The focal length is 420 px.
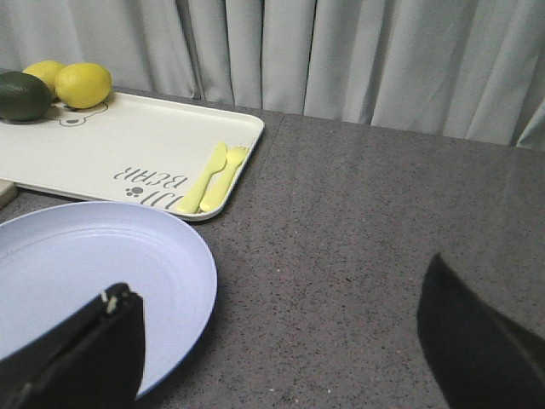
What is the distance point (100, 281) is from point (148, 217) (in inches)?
2.94

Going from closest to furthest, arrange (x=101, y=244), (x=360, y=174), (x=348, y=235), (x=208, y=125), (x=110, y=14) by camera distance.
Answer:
1. (x=101, y=244)
2. (x=348, y=235)
3. (x=360, y=174)
4. (x=208, y=125)
5. (x=110, y=14)

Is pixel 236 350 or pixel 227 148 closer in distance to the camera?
pixel 236 350

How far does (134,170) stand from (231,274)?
208mm

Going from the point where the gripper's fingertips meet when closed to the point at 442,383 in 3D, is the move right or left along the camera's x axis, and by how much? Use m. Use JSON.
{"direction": "right", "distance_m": 0.039}

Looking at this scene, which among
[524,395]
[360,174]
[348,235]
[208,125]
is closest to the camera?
[524,395]

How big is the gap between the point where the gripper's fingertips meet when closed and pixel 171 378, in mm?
232

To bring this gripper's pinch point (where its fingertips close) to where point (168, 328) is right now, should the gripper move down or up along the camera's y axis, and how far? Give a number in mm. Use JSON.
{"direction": "down", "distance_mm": 75}

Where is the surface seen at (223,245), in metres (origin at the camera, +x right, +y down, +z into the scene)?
(-0.047, 0.052, 0.429)

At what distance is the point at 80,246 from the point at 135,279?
0.071 meters

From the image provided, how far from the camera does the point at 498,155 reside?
632 millimetres

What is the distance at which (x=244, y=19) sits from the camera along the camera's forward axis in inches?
24.87

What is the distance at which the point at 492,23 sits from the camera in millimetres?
583

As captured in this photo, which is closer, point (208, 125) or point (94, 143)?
point (94, 143)

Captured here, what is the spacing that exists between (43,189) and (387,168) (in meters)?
0.427

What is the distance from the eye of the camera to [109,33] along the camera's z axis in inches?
27.35

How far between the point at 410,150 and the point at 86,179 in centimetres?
44.7

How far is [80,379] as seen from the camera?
8.4 cm

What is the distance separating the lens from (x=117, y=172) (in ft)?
1.687

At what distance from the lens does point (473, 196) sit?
53.8 centimetres

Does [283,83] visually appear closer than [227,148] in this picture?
No

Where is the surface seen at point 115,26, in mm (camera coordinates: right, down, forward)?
(-250, -271, 685)

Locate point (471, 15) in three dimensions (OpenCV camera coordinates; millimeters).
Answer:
(278, -247, 584)

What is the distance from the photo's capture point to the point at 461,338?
0.093m

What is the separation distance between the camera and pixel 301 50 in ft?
2.108

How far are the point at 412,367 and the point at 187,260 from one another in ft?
0.686

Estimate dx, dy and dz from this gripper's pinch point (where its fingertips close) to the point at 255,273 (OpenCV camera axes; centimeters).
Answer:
(-1.6, 4.4, 28.4)
